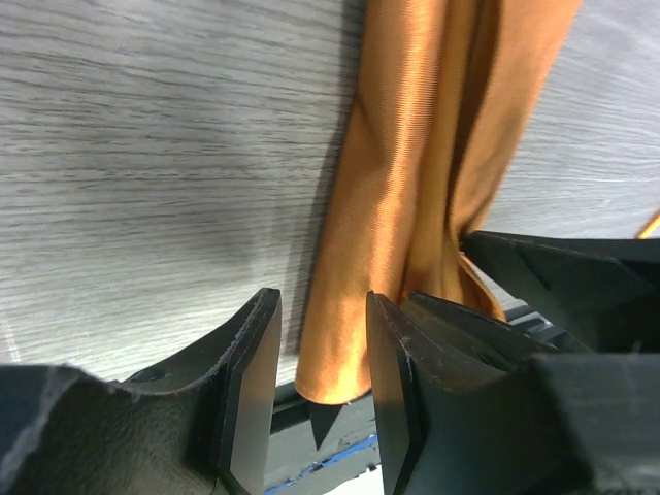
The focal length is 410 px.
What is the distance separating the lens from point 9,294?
0.365 feet

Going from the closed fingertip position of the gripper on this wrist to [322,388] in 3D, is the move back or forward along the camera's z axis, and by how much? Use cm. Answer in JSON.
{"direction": "forward", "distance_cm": 3.4}

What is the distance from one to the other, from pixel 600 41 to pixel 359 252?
16.9cm

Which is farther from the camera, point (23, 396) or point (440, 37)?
point (440, 37)

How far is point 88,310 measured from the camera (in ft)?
0.42

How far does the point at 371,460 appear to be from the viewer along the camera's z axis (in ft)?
1.09

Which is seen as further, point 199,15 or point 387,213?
point 387,213

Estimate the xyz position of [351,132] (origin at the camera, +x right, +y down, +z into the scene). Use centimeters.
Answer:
(0.7, -4.1, 14.1)

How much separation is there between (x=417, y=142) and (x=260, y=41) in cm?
5.9

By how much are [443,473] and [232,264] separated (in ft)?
0.35

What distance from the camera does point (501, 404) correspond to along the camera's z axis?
0.04m

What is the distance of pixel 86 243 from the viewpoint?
116 millimetres

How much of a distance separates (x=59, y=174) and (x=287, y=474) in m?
0.23

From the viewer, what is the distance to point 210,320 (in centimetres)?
15.8

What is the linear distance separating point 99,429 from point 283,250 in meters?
0.12

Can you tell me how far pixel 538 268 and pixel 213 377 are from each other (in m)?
0.15

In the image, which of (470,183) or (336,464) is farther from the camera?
(336,464)

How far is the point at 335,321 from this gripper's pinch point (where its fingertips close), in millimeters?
23

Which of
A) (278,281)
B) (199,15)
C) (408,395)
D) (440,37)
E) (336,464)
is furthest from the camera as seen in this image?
(336,464)

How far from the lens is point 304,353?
0.18 meters

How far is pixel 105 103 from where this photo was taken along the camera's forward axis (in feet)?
0.33

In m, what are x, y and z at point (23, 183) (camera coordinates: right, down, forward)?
(-0.076, -0.017, 0.099)

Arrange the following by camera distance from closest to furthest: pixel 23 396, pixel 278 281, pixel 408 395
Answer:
pixel 23 396, pixel 408 395, pixel 278 281

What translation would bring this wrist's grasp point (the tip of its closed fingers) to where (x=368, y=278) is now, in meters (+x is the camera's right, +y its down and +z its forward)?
(0.018, -0.007, 0.010)

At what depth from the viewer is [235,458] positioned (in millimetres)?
78

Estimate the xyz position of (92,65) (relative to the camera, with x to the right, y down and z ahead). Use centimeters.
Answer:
(-5.6, -4.3, 9.4)

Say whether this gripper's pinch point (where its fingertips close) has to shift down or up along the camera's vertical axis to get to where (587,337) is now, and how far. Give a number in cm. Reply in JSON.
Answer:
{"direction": "down", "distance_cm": 2.1}
